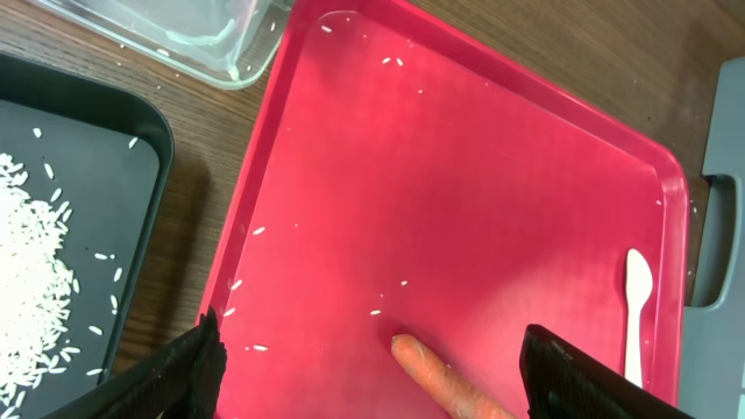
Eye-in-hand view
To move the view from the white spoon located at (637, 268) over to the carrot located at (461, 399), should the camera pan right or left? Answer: left
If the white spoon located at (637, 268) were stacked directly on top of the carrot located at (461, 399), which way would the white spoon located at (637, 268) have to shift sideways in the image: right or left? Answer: left
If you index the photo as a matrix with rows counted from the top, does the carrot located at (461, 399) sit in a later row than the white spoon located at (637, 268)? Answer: yes
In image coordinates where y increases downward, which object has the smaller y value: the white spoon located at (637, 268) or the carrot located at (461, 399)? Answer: the white spoon
